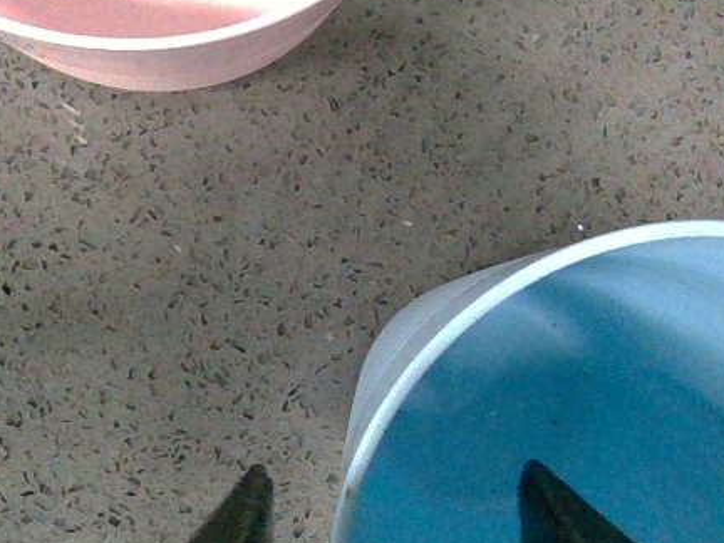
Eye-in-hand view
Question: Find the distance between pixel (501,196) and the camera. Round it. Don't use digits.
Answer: sixteen centimetres

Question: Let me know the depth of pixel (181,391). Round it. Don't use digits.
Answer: fourteen centimetres

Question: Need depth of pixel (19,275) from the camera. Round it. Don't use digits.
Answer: fourteen centimetres

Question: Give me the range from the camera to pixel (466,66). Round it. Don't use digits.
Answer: seventeen centimetres

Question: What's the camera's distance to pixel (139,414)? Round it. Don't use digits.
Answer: fourteen centimetres

